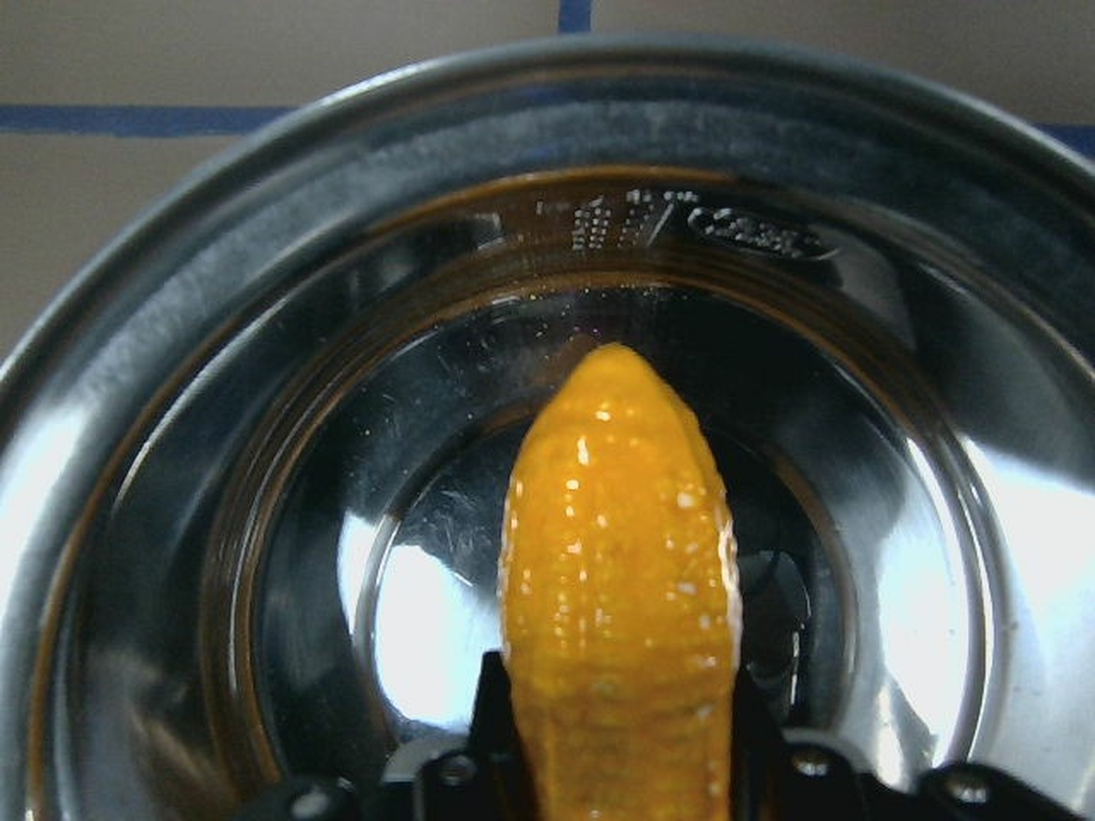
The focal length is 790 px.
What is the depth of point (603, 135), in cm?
12.9
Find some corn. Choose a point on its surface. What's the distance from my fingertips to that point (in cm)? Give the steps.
Where the fingertips would meet: at (611, 702), depth ≈ 16.0 cm
Corn: at (618, 577), depth ≈ 11.4 cm
Forward = object depth − fingertip depth = 11.4 − 16.0 = -4.6 cm
Right of the fingertips ≈ -0.2 cm
Down from the fingertips ≈ -3.5 cm
Straight-line distance = √(forward² + right² + down²) = √((-4.6)² + (-0.2)² + (-3.5)²) = 5.8 cm
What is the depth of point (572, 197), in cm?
14.5
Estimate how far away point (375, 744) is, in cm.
20.9
